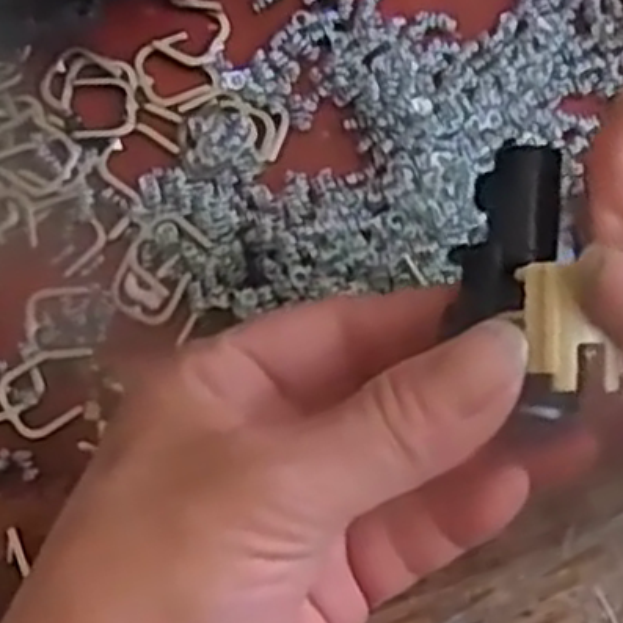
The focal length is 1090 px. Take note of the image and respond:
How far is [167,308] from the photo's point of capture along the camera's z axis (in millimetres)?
274

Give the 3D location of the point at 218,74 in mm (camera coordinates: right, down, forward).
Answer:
(-24, -62, 289)

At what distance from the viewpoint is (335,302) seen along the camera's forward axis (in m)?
0.212

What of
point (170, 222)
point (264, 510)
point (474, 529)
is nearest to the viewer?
point (264, 510)

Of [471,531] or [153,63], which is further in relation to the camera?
[153,63]

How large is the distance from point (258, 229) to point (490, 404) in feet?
0.361

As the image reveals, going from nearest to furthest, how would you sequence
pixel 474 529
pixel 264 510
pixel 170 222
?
pixel 264 510 < pixel 474 529 < pixel 170 222

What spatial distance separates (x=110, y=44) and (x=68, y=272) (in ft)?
0.205

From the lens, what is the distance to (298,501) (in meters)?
0.176

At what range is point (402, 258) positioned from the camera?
0.882 ft

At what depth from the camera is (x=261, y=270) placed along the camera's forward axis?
271mm

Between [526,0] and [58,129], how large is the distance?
0.423 ft

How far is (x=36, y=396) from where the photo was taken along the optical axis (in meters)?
0.272

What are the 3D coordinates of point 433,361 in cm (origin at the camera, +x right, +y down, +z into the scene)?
(2.1, 0.8, 18.2)

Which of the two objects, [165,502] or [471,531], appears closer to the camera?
[165,502]

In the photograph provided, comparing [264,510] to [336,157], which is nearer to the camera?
[264,510]

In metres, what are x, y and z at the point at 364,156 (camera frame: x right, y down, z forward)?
(0.014, -0.040, 0.285)

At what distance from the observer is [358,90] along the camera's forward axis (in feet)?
0.936

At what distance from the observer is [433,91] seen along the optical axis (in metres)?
0.284

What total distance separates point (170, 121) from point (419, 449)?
14.1cm

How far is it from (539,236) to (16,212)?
0.470ft

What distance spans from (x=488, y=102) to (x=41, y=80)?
0.385 ft

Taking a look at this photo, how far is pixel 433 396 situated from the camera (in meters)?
0.181
